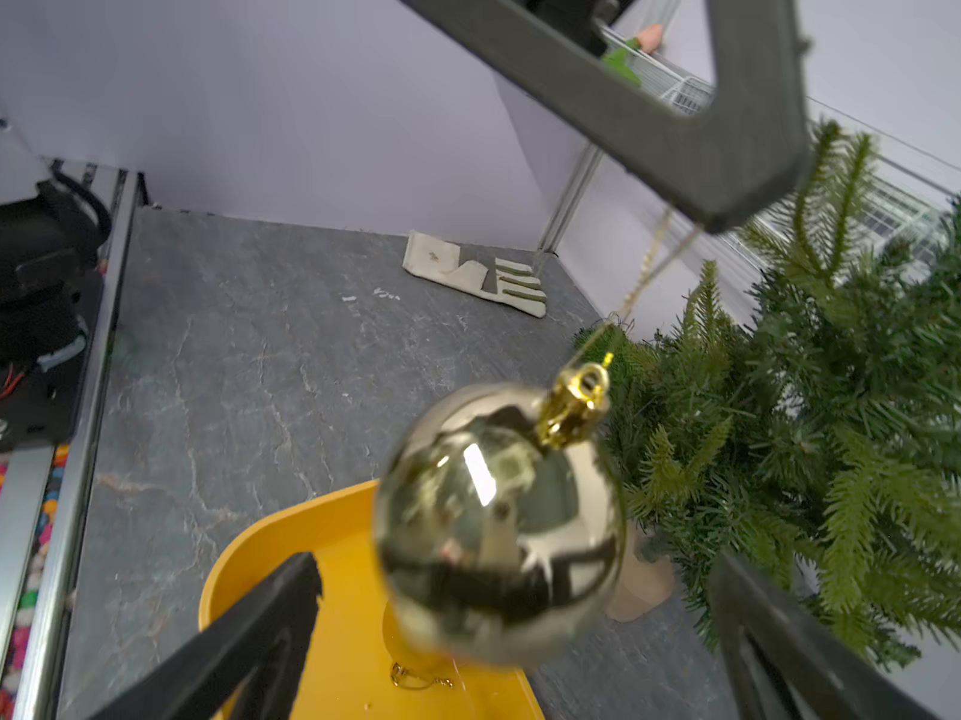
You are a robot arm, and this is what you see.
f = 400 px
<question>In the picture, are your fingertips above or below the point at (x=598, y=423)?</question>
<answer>below</answer>
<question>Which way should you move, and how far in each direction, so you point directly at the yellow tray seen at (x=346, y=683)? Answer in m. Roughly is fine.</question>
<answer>left: 0.12 / down: 0.24</answer>
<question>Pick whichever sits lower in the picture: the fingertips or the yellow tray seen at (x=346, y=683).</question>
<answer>the yellow tray seen at (x=346, y=683)</answer>
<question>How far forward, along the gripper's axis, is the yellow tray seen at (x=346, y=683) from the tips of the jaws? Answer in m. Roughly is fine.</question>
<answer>0.09</answer>
